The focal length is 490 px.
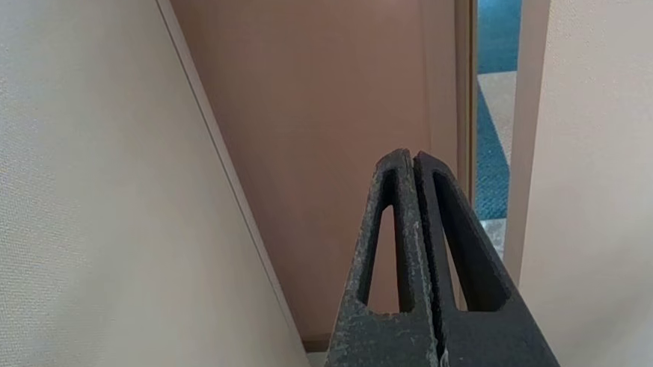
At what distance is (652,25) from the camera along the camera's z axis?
0.348m

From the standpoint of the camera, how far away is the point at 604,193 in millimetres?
456

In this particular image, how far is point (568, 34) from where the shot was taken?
0.347 metres

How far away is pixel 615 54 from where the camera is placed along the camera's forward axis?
0.360 metres

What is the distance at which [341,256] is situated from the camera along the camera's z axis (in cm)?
110.1

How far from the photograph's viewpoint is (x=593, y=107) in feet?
1.280
